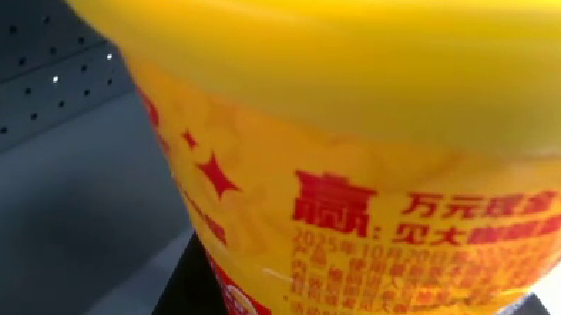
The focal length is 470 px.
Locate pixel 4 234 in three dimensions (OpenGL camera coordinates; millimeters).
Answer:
(-177, -50, -304)

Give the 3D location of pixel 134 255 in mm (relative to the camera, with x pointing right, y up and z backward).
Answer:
(-96, -66, -312)

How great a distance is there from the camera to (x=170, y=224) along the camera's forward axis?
0.337m

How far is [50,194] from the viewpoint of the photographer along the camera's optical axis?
335 mm

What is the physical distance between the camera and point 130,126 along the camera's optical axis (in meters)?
0.404

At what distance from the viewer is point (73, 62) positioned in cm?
36.8

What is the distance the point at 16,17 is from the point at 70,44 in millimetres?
48

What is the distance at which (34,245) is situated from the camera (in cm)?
30.2

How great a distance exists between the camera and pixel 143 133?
401 millimetres

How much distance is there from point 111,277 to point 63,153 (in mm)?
121

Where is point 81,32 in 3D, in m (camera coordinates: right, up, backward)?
(-0.148, 0.093, -0.361)

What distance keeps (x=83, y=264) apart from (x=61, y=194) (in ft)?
0.210

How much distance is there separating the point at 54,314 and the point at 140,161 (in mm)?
138

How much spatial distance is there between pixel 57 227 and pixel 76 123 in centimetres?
10.9

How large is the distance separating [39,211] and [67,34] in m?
0.130

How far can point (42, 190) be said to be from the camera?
33.6cm

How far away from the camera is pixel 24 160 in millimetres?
353

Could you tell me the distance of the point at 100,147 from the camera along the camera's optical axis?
0.379 meters
